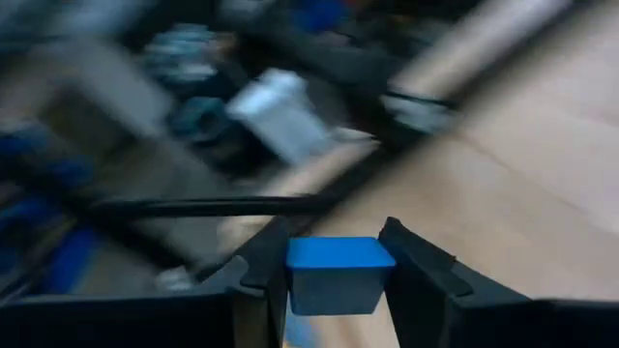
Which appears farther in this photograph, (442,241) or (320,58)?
(320,58)

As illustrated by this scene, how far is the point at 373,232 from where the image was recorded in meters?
0.394

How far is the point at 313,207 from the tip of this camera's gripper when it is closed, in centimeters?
34.7

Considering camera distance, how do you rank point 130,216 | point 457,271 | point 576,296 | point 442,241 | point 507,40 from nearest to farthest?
point 457,271, point 576,296, point 442,241, point 130,216, point 507,40

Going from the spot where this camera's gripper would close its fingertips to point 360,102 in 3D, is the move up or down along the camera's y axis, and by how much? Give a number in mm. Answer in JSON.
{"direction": "up", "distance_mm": 111}

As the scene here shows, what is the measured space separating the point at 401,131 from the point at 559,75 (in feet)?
0.635

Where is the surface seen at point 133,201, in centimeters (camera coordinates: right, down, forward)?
(-21.9, 3.2, 38.5)

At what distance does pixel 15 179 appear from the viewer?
33.5 centimetres

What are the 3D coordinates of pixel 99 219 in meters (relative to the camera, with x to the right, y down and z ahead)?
(-0.258, 0.054, 0.378)

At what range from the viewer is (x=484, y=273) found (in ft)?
0.933

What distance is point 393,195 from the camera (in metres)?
0.414

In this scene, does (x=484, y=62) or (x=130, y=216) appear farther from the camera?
(x=484, y=62)

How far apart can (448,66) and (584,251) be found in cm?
36.9

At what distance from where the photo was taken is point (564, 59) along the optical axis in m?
0.386

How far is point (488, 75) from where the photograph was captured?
45.0cm

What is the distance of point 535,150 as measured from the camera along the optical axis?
0.331 metres

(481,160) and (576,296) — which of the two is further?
(481,160)

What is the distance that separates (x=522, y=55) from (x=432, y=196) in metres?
0.253

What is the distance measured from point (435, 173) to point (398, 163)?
64 millimetres

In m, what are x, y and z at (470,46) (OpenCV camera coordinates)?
(0.267, -0.216, 0.521)

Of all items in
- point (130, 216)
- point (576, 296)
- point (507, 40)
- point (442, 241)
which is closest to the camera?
point (576, 296)

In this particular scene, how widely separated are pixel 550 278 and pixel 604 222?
64mm

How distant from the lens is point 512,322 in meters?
0.046

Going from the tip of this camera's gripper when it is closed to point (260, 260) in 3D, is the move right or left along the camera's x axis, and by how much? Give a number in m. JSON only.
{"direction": "left", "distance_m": 0.022}

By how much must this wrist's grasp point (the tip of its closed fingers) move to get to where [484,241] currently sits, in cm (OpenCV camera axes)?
(15.8, 4.6, 19.5)

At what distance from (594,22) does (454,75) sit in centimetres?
17.0

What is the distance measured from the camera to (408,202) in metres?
0.391
